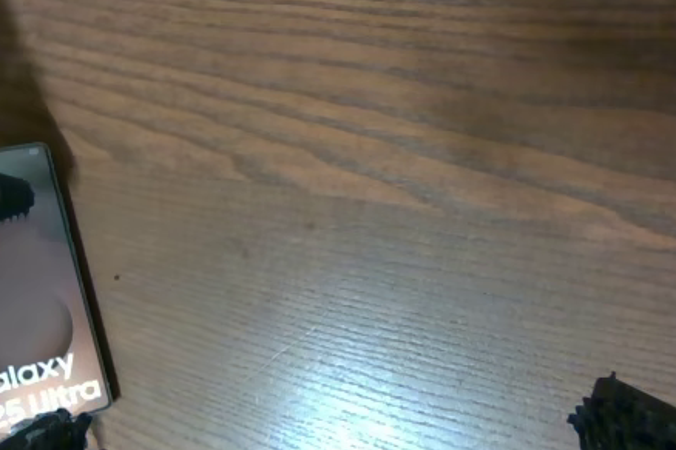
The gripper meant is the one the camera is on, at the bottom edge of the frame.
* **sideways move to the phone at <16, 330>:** 17.5 cm left
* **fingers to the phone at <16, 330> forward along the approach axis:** 17.3 cm
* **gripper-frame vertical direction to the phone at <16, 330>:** down
